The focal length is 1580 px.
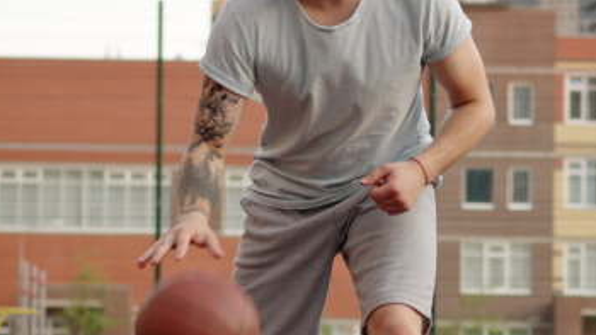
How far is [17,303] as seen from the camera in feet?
101

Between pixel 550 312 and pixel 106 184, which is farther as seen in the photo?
pixel 106 184

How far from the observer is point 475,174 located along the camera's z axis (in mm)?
30831

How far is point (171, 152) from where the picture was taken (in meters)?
39.6

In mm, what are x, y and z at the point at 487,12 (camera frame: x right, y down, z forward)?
(4470, -3644, 37391)

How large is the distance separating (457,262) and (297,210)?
12.9 m

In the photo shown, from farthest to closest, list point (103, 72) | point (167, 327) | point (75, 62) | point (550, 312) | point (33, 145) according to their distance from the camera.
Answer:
point (33, 145) > point (103, 72) > point (75, 62) > point (550, 312) > point (167, 327)

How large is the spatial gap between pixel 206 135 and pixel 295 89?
313 mm

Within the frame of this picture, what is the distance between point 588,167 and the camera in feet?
121

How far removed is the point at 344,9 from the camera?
14.9 feet

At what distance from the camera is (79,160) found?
41633 millimetres

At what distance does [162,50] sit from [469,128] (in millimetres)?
10685

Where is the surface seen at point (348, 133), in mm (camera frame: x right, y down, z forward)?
(146, -99, 4613)

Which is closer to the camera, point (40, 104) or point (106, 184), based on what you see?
point (40, 104)

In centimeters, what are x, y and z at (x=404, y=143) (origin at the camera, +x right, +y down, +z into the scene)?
(31, -7, 466)

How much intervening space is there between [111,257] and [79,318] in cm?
202

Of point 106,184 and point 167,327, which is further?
point 106,184

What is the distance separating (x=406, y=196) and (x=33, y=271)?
84.4ft

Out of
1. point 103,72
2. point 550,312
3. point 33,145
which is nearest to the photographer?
point 550,312

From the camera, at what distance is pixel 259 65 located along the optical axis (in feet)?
15.1

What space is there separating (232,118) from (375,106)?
44cm

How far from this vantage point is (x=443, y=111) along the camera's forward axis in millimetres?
16176

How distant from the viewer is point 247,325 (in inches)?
167
